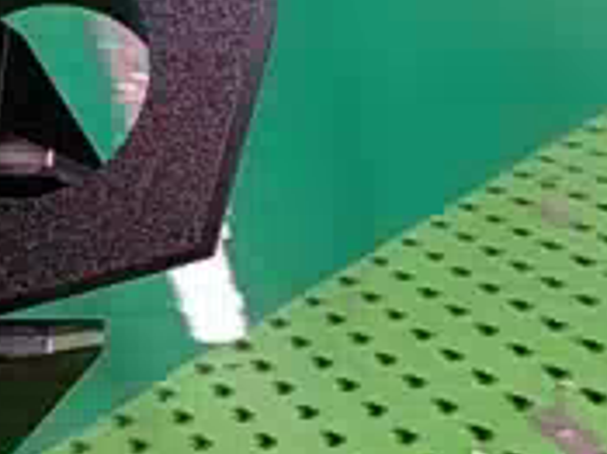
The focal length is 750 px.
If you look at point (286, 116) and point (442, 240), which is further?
point (442, 240)

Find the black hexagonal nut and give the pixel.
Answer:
(209, 64)

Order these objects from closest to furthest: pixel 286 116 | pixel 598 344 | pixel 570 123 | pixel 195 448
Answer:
pixel 598 344 → pixel 195 448 → pixel 286 116 → pixel 570 123

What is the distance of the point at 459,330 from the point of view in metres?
0.789

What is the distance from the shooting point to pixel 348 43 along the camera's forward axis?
0.851 m

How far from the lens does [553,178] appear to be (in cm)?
98.7

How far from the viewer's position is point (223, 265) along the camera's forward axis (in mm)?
503

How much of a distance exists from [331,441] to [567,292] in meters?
0.299

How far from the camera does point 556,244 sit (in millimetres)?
863

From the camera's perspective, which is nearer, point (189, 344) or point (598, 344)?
point (598, 344)

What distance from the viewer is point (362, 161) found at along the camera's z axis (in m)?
0.910

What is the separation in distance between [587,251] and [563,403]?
240mm

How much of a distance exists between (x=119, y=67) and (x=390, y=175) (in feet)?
1.793

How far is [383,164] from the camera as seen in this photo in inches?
36.54

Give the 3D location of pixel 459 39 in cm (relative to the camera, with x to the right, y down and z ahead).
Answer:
(19.6, -23.4, 92.5)

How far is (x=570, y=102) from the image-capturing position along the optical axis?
1.055 m

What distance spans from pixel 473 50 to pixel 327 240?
0.306 m

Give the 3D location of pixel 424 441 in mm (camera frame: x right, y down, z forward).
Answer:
(113, 198, 677)
